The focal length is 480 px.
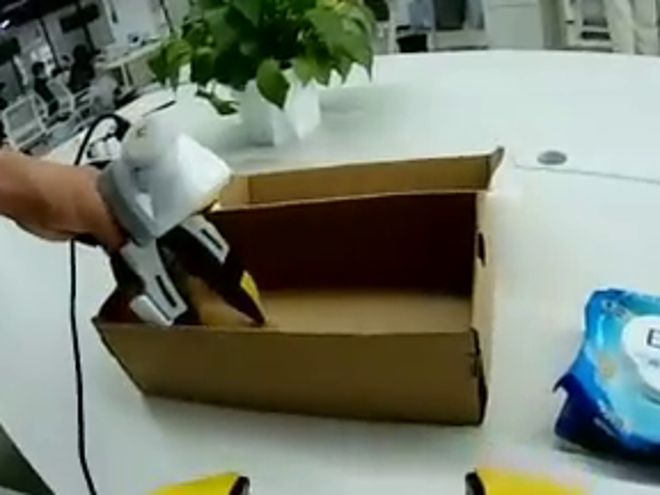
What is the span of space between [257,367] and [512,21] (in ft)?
10.32

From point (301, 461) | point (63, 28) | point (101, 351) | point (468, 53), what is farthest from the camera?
point (63, 28)

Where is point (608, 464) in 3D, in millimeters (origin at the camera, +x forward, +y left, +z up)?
(236, -167, -130)

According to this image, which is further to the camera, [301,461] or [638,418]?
[301,461]

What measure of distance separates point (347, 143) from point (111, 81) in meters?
5.28

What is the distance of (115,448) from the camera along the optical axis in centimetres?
35.0

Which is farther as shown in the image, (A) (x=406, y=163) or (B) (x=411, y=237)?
(A) (x=406, y=163)

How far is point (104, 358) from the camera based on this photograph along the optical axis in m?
0.46

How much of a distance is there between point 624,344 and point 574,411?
0.181 feet

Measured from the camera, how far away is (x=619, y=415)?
0.744 feet

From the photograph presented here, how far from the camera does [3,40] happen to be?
15.897ft

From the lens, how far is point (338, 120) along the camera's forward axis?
2.793ft

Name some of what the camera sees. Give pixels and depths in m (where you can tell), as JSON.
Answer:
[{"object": "potted plant", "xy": [271, 37], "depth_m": 0.684}, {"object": "open cardboard shoe box", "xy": [331, 326]}]

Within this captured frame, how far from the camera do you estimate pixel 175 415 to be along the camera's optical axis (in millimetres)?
366

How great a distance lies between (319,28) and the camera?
66.4 centimetres

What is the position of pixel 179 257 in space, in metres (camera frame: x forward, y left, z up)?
(0.389, 0.125, -0.008)

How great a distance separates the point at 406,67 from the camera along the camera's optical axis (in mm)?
1063

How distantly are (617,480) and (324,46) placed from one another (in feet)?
2.25
